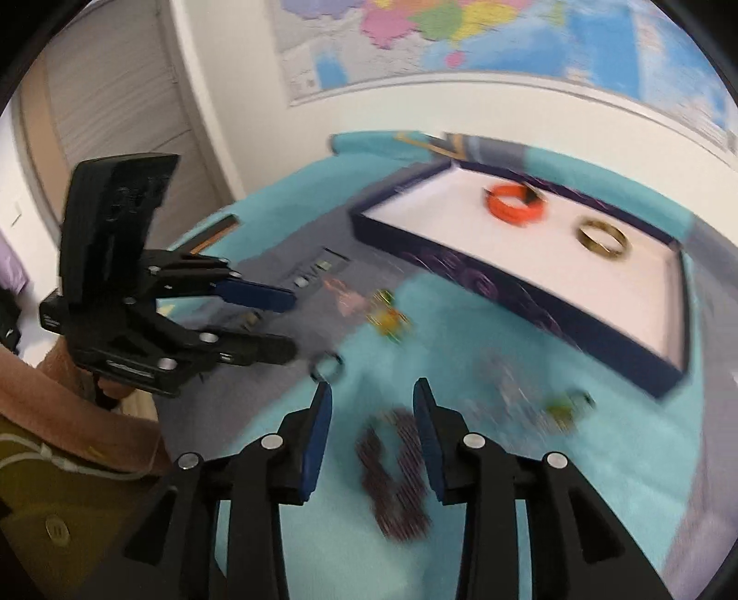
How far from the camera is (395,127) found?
17.58 inches

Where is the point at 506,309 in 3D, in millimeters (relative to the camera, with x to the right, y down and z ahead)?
(91, -7, 176)

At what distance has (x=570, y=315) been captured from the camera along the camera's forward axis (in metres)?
0.134

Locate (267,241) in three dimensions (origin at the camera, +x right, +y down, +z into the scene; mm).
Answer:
(-120, -91, 305)

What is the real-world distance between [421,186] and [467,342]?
0.699 ft

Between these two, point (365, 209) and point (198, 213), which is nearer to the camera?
point (365, 209)

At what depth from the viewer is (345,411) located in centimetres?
15.1

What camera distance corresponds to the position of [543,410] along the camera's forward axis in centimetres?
12.6

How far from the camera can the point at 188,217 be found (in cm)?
112.0

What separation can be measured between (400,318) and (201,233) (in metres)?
0.371

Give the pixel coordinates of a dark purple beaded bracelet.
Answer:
(391, 466)

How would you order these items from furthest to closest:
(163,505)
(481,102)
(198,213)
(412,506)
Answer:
(198,213), (481,102), (412,506), (163,505)

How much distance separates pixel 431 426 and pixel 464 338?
0.303 ft

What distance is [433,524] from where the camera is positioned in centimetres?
10.1

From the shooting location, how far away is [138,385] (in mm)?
95

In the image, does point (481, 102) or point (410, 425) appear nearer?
point (410, 425)

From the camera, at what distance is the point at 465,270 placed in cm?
18.3

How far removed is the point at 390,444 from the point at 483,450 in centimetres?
7.2
